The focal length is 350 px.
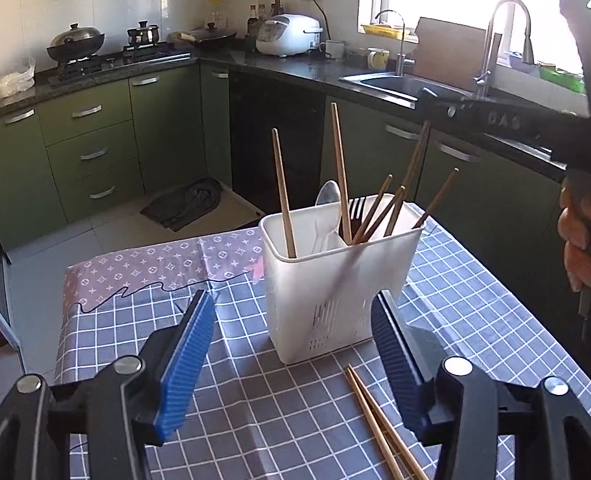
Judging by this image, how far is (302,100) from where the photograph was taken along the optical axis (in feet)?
3.901

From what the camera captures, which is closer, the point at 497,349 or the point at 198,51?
the point at 497,349

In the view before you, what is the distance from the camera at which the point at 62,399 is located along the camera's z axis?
7.3cm

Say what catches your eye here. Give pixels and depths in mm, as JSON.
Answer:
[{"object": "white spoon", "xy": [327, 205], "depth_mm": 317}, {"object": "white utensil holder", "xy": [340, 284], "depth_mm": 295}, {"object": "checked tablecloth", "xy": [272, 437], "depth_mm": 290}, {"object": "purple patterned strip", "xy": [164, 267], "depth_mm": 468}]

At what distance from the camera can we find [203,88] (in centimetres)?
165.3

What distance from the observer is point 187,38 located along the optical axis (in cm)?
153.8

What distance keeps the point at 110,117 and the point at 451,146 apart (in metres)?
1.454

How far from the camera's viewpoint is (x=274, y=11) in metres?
1.648

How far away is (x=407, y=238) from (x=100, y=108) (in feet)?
5.168

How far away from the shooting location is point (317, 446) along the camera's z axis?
284 mm

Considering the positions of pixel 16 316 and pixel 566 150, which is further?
pixel 16 316

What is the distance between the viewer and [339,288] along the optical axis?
0.981ft

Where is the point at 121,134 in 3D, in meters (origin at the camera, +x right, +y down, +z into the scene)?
(-0.853, -0.506, 1.505)

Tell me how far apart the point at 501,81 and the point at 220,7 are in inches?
71.37

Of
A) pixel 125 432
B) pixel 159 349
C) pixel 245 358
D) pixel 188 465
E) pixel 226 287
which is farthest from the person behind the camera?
pixel 226 287

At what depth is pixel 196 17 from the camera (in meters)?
1.887

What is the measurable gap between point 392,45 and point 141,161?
4.510 feet

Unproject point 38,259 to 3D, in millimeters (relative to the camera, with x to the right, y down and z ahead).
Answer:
(-1296, 126, 1424)
